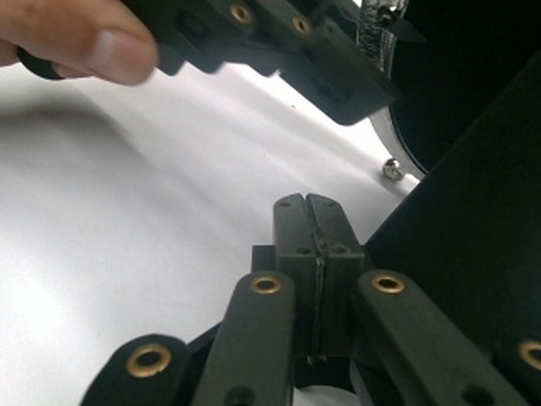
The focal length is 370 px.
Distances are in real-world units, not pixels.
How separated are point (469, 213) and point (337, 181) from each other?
10.7 cm

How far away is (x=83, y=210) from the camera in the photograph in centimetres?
14.8

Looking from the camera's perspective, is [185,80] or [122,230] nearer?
[122,230]

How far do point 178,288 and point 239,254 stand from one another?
1.06 inches

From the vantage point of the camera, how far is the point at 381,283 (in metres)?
0.067

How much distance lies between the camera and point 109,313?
0.124 metres

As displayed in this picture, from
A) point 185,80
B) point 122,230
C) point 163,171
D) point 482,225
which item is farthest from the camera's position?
point 185,80

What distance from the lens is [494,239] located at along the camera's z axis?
0.258ft

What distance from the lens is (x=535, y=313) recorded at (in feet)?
0.265

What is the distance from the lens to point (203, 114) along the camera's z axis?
0.200 m

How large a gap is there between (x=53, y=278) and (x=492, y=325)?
13.5 cm

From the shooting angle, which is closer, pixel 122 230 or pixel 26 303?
pixel 26 303

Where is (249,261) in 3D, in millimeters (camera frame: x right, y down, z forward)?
(-8, 23, 147)

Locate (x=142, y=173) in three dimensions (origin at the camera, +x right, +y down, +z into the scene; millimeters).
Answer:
(-58, -13, 166)

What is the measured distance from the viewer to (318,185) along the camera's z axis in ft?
0.592

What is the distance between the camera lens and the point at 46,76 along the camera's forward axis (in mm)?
162

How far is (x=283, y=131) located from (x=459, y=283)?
5.45 inches

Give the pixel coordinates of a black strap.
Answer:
[508, 229]
